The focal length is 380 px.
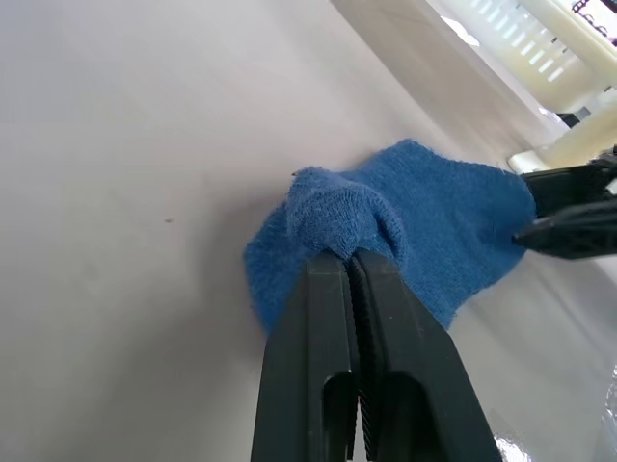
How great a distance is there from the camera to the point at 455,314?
0.169 m

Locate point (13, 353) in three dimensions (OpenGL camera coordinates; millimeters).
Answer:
(-67, -28, -85)

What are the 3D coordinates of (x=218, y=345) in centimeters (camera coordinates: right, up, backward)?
(-2.6, -3.2, -10.9)

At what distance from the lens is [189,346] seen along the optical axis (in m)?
0.105

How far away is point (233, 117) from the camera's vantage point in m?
0.173

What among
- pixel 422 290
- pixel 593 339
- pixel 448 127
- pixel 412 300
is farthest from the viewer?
pixel 448 127

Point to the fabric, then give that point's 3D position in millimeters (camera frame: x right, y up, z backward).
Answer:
(424, 226), at (58, 3, -187)

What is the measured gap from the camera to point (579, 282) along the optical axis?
26.1cm

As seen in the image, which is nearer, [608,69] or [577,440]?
[577,440]

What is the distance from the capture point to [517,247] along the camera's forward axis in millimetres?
208

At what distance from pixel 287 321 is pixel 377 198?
0.055 m

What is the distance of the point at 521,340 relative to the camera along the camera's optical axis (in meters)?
0.187

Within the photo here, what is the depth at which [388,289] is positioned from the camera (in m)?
0.074

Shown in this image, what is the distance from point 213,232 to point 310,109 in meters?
0.111

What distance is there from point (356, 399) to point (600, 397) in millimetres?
207

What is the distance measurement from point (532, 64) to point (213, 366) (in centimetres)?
29.4

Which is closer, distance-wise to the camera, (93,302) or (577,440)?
(93,302)

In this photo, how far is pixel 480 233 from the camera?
0.663ft
